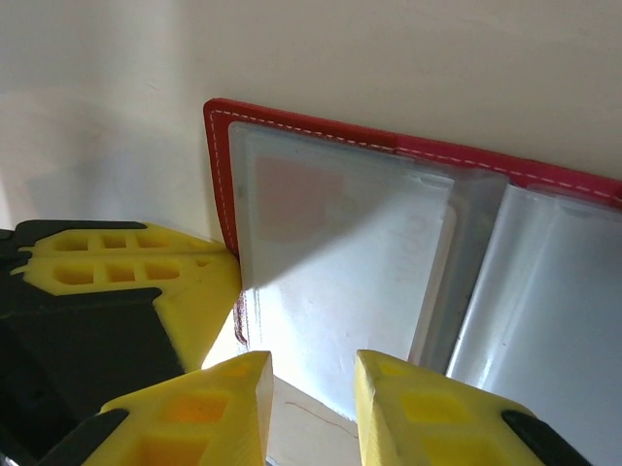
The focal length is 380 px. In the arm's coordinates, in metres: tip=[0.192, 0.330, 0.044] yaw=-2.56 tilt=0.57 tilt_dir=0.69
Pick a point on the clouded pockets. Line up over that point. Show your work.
Clouded pockets: at (330, 282)
Going straight down, the gripper lands at: (355, 318)
Error right in the image ≈ -0.008 m
Error up in the image ≈ 0.009 m
Image right, in the arm's axes = (cos(yaw), sin(yaw)) = (cos(-2.56), sin(-2.56)) = (-0.836, -0.549)
Image up, in the arm's axes = (-sin(yaw), cos(yaw)) = (0.549, -0.836)
Move = error right * image right + error up * image up = -0.008 * (-0.836, -0.549) + 0.009 * (0.549, -0.836) = (0.012, -0.003) m
Target = tip + move = (0.192, 0.330) + (0.012, -0.003) = (0.204, 0.327) m
Length of the move = sqrt(0.012^2 + (-0.003)^2) = 0.012 m
Lined up already (within 0.02 m)? 0.012 < 0.02, so yes
